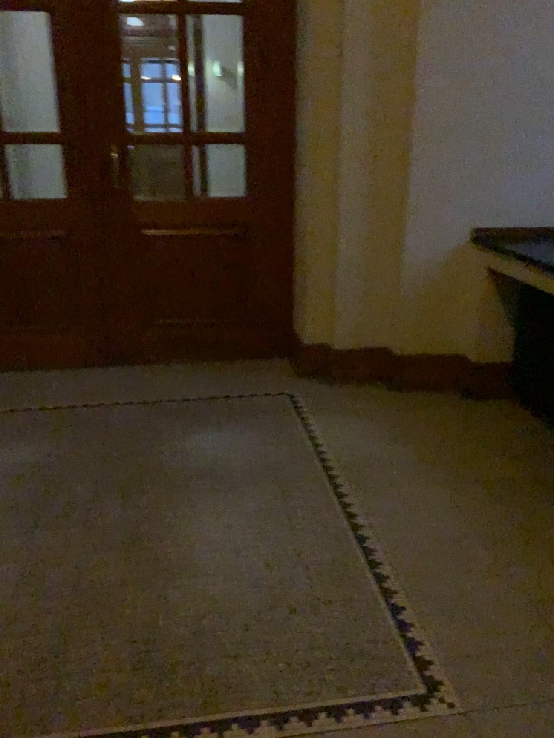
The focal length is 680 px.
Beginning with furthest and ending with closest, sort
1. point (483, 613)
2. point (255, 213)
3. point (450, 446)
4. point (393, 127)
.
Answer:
point (255, 213), point (393, 127), point (450, 446), point (483, 613)

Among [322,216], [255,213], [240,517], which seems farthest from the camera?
[255,213]

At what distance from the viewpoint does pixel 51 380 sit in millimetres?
4290

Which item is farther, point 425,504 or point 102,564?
point 425,504

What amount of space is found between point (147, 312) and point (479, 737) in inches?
129

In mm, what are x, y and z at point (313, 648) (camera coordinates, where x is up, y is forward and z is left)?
(-850, 2082, -111)

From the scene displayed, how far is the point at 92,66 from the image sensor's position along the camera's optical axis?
390 cm

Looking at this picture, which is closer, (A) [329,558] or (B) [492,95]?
(A) [329,558]

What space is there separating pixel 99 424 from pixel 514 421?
2216 millimetres

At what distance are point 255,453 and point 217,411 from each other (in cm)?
56

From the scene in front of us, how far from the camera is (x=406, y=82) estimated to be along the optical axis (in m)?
3.59

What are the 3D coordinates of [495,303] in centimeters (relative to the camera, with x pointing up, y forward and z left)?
(37, 388, -124)

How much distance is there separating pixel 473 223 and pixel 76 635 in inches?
114

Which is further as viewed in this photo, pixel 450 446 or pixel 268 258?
pixel 268 258

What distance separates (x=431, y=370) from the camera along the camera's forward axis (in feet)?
13.3

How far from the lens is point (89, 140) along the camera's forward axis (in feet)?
13.2

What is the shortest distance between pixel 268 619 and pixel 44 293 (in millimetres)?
2850

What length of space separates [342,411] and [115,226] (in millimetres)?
1819

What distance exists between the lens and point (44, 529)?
269cm

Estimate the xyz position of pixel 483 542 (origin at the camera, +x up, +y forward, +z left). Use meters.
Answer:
(-0.66, 2.60, -0.78)

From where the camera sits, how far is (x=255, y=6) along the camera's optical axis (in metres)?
3.93

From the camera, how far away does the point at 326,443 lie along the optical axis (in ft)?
11.2

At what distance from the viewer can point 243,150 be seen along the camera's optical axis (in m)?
4.21
